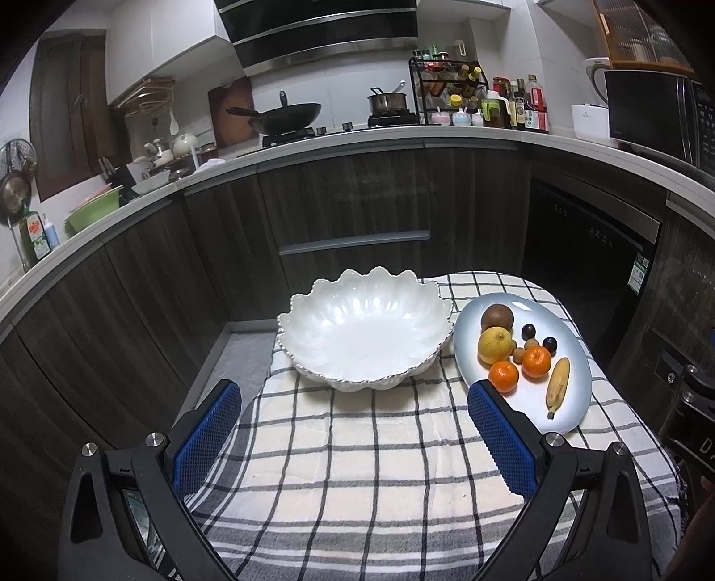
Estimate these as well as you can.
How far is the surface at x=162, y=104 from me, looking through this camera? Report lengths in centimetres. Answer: 100.0 centimetres
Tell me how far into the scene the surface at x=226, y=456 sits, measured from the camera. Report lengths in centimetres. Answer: 31.7 centimetres
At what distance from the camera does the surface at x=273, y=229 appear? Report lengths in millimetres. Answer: 1015 millimetres
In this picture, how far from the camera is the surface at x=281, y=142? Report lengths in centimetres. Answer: 101.9 centimetres
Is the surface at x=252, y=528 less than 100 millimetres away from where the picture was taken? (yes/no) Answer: no
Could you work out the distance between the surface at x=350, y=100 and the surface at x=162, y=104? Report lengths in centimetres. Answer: 113.7 centimetres
